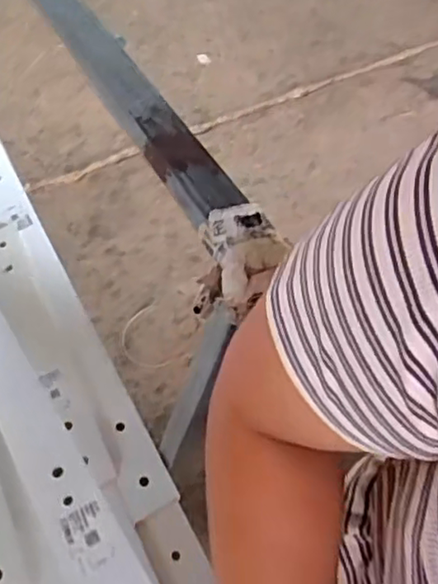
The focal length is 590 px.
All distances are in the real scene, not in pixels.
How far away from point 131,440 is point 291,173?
1202mm

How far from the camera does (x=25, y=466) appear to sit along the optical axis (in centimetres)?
67.5

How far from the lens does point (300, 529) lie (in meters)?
0.39

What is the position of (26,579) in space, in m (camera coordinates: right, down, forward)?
(-0.207, 0.294, 0.674)

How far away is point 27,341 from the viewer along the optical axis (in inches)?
30.59

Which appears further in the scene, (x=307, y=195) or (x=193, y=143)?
(x=307, y=195)

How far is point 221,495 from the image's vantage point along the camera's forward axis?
0.40m

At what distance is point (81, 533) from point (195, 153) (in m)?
0.35

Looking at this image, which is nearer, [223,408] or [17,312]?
[223,408]

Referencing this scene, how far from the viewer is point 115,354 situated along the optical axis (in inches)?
58.58

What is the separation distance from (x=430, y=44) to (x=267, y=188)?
929mm

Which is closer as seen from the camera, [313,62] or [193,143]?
[193,143]

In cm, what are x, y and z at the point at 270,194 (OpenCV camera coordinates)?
(14.6, -29.4, 173.4)

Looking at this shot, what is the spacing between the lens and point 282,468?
397 millimetres

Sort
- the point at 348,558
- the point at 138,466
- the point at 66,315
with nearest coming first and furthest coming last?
the point at 348,558
the point at 138,466
the point at 66,315

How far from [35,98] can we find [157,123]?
1.56m

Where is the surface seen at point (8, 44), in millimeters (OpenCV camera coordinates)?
(-733, -864, 1871)

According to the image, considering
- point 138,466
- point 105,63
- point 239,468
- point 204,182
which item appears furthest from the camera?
point 138,466

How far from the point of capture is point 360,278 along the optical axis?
0.26m

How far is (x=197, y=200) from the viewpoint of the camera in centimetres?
50.7

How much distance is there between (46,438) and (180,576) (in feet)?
0.66

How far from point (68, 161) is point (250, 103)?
65.8 centimetres

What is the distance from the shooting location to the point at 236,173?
1.82 meters
